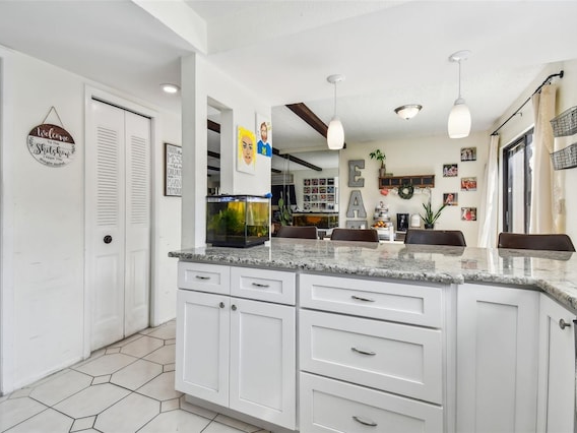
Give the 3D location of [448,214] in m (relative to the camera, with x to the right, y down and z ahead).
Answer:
(2.50, -0.02, 4.67)

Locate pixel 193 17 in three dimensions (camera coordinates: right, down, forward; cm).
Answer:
(-57, -119, 179)

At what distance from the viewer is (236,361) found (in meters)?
1.51

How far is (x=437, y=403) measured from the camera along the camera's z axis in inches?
44.6

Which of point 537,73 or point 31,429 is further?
point 537,73

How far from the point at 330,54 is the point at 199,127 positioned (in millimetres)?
940

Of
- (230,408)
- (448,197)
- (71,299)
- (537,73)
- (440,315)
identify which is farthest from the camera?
(448,197)

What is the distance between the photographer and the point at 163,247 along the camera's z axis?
294 centimetres

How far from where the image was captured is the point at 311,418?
135 cm

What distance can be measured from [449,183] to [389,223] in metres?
1.09

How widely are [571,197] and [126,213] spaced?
351 centimetres

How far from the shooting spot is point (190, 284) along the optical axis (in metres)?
1.64

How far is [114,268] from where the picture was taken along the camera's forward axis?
2560 mm

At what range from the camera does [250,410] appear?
148 cm

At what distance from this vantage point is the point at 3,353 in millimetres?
1833

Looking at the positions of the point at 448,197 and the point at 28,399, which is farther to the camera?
the point at 448,197

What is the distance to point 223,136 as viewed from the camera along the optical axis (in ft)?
7.46

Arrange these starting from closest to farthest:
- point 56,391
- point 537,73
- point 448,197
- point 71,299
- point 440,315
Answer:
point 440,315, point 56,391, point 71,299, point 537,73, point 448,197

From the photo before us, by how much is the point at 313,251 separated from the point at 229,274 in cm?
50

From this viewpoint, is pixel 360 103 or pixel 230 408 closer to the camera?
pixel 230 408

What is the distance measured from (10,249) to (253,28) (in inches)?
79.0

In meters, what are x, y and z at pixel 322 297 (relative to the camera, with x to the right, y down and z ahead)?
(0.15, 0.36, 1.33)

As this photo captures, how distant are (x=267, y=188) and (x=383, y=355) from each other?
1.80 metres
